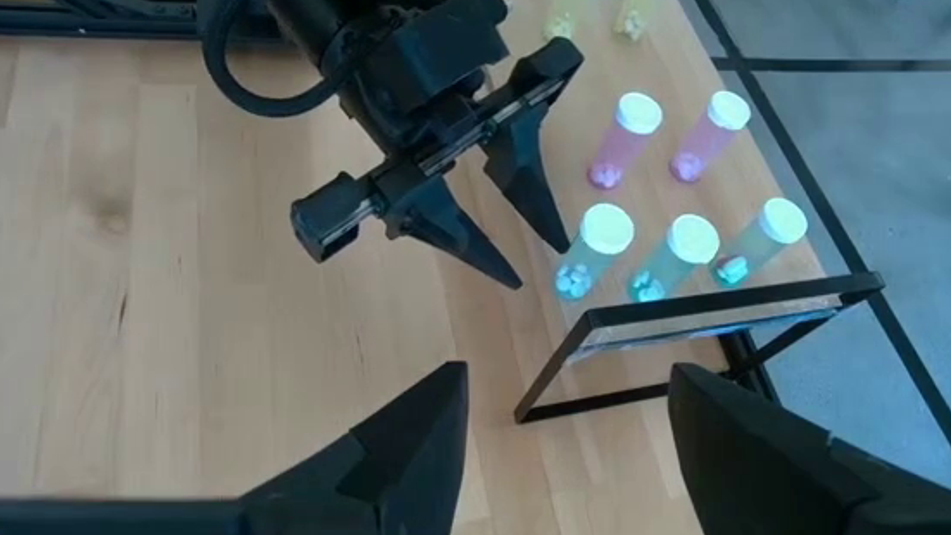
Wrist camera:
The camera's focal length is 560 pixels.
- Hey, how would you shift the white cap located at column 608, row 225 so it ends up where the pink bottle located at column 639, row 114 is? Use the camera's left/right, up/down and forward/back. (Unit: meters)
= right by 0.026, up by 0.070, forward by 0.043
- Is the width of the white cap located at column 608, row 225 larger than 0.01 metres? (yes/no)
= Yes
